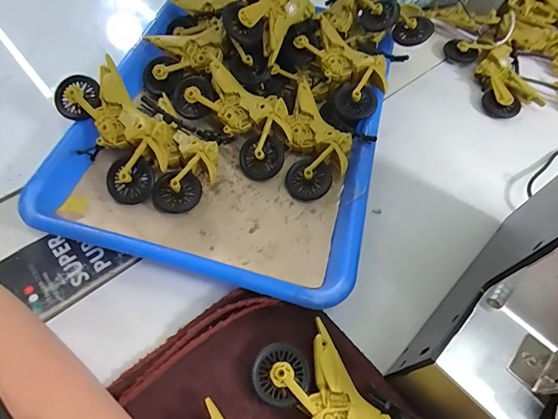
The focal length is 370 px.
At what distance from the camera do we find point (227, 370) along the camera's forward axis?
239mm

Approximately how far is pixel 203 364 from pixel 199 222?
4.25 inches

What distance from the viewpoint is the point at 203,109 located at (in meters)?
0.330

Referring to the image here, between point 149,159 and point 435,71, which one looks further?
point 435,71

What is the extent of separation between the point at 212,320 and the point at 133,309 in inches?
2.32

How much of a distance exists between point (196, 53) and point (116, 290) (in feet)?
0.716

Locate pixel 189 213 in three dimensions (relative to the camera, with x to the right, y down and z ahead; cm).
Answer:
(-7.2, 0.3, 29.9)

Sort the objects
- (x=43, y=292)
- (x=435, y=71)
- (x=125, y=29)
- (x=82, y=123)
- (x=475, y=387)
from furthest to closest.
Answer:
(x=125, y=29) > (x=435, y=71) > (x=82, y=123) > (x=43, y=292) > (x=475, y=387)

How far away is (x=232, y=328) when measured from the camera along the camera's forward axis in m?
0.251

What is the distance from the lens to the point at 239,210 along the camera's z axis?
12.01 inches

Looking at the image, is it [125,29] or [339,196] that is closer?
[339,196]

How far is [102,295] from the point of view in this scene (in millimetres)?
265

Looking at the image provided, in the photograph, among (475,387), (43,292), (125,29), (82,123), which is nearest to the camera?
(475,387)

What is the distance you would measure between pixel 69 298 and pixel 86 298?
0.43 inches

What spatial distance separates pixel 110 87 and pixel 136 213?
0.114m

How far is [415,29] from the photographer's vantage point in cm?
37.1

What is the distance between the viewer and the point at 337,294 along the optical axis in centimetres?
25.4

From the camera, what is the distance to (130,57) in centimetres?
36.6

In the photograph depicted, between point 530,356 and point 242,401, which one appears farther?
point 242,401

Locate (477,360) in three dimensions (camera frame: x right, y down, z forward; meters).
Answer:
(0.099, 0.075, 0.184)

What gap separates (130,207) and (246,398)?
167mm

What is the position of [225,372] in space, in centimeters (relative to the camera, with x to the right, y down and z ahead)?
(-3.5, 10.5, 23.8)

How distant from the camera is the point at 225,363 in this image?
0.241 m
